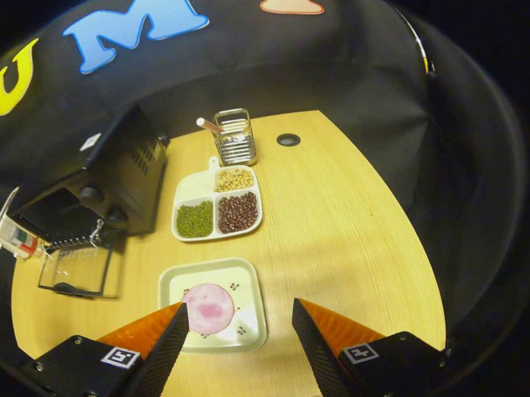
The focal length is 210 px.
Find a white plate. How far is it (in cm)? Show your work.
Location: (196, 187)
Edges: (174, 202), (260, 192)
Span in the image = sqrt((260 - 174)^2 + (202 - 192)^2) = 87 px
Physical span: about 15.4 cm
Distance from the camera = focal length * physical span / span in the image = 210 * 15.4 / 87 = 37.2 cm
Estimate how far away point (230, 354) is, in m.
0.213
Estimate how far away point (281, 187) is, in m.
0.349
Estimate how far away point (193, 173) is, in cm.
42.4
